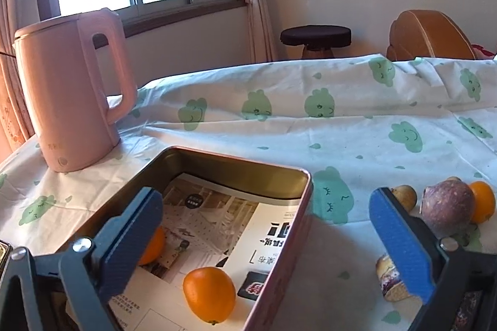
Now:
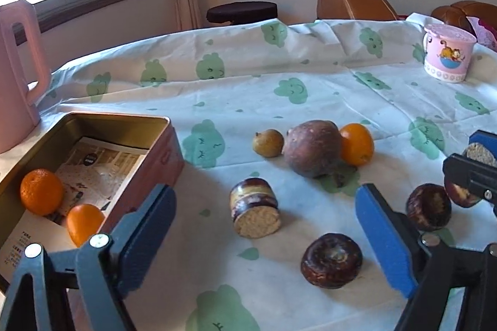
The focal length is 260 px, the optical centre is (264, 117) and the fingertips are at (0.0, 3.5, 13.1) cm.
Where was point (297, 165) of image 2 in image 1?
[438, 226]
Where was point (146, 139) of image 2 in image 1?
[265, 185]
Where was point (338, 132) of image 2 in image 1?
[473, 193]
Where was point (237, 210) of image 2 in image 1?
[392, 279]
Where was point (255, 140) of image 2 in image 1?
[391, 196]
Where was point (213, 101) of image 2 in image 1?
[329, 143]
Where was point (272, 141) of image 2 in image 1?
[409, 199]
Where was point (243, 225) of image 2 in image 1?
[394, 292]
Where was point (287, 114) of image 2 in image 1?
[408, 164]
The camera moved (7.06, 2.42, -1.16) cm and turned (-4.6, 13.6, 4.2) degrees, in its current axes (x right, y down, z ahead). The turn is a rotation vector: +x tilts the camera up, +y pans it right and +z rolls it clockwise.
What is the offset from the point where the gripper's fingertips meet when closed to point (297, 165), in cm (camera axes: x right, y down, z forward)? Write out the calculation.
In image 1: (438, 226)
Lens distortion: too large to triangulate
Depth by eye ≈ 19.5 cm
Right of the camera = (x − centre x) × depth / focal length = (297 − 264) × 19.5 / 260 = 2.5 cm
Down from the camera = (y − centre y) × depth / focal length = (165 − 117) × 19.5 / 260 = 3.6 cm
Offset = (right, down, depth) − fingertips = (2.5, 3.6, 19.5) − (0.0, 3.5, 13.1) = (2.5, 0.1, 6.4) cm
If I closed now, would that point be between the fingertips? no
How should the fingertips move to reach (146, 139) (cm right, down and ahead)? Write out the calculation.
In image 1: (265, 185)
Lens distortion: too large to triangulate
Depth by eye ≈ 23.6 cm
Right of the camera ≈ -11.6 cm
Down from the camera ≈ 2.2 cm
Offset = (right, down, depth) − fingertips = (-11.6, 2.2, 23.6) − (0.0, 3.5, 13.1) = (-11.6, -1.3, 10.5) cm
If I closed now, would that point be between the fingertips? no
